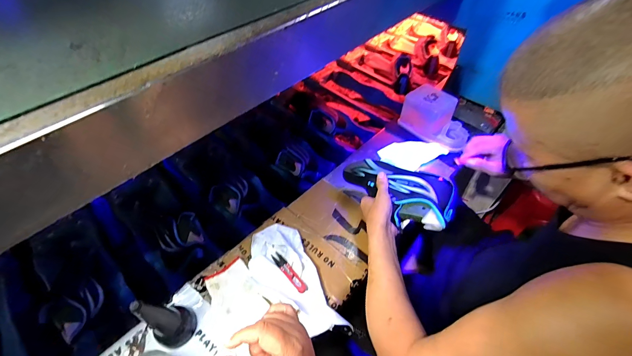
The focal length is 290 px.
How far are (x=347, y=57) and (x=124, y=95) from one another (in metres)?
1.066

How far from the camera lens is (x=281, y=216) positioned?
0.693 m

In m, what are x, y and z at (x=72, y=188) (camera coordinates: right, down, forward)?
(-0.253, 0.011, 0.303)

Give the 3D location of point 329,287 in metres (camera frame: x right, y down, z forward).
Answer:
(0.028, 0.219, 0.585)

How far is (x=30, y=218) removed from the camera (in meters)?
0.293

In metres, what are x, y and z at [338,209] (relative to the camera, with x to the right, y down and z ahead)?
(0.054, 0.075, 0.708)

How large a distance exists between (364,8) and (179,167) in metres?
0.659

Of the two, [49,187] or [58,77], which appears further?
[58,77]

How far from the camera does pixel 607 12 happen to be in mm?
231

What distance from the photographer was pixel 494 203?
1.146 m

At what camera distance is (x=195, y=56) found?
34.4 cm

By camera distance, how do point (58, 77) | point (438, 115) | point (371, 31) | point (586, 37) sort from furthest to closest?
1. point (438, 115)
2. point (371, 31)
3. point (58, 77)
4. point (586, 37)

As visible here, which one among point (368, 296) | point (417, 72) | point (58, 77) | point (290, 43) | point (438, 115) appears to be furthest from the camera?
point (417, 72)

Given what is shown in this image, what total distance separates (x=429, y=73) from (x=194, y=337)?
116.5 centimetres

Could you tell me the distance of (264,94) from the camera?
0.440 m

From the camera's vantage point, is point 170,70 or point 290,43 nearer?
point 170,70

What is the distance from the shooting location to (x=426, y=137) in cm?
85.3

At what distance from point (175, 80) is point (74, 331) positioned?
0.544 m

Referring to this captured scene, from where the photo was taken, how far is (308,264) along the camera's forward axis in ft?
1.987

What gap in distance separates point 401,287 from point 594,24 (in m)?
0.390

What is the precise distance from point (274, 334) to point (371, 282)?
0.776ft

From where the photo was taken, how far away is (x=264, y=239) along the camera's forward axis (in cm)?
63.9
